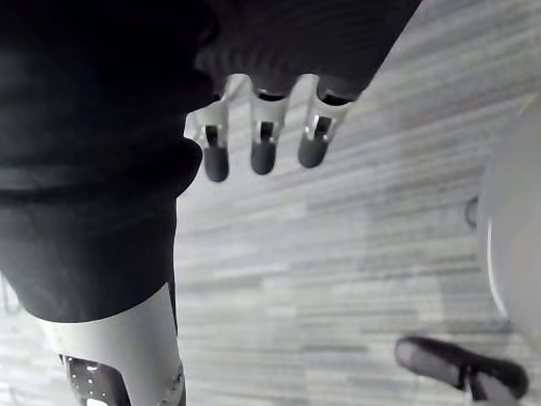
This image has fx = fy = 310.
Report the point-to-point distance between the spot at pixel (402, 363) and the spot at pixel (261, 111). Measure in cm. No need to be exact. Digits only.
65
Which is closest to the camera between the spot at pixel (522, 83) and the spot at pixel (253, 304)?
spot at pixel (522, 83)
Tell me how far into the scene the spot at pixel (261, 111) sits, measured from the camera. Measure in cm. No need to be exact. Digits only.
12
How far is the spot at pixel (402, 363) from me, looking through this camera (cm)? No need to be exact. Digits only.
60
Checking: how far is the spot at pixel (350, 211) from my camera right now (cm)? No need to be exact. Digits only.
65
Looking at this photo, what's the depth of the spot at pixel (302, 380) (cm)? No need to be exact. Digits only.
70
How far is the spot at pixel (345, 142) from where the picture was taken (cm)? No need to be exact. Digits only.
66
